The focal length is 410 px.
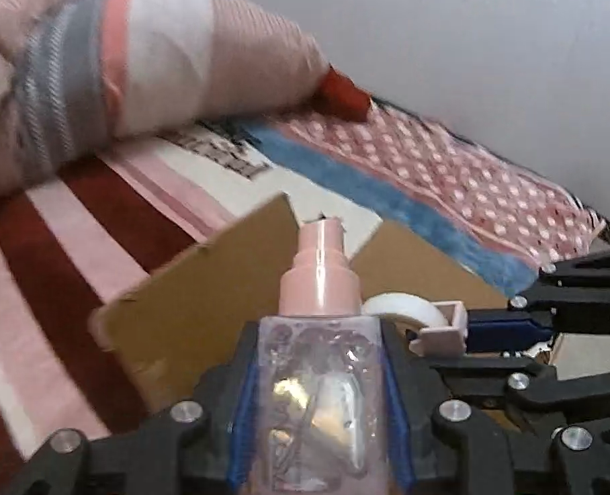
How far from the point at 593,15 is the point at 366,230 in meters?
1.62

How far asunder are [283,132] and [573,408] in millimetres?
678

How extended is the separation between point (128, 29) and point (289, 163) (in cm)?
33.1

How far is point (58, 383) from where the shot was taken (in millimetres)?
310

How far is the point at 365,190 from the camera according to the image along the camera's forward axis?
603 mm

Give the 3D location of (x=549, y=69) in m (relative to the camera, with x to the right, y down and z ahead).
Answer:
(1.080, -0.777, 1.465)

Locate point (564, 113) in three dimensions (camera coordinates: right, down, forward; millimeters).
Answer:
(1162, -591, 1511)

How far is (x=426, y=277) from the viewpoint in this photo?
11.41 inches

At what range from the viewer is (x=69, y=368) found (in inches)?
12.77

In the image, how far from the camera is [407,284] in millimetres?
288

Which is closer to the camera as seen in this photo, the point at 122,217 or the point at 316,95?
the point at 122,217

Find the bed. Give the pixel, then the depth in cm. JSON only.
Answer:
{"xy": [7, 243], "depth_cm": 43.2}

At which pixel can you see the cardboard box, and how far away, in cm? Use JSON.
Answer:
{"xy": [188, 317], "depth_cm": 22.1}

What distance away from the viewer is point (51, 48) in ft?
1.52

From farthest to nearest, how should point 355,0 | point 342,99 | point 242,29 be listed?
point 355,0, point 342,99, point 242,29

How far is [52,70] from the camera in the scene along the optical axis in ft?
1.51

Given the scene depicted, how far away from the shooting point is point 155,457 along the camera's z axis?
2.59 inches

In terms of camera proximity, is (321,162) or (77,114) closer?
(77,114)

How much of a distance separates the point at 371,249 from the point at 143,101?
1.452 ft
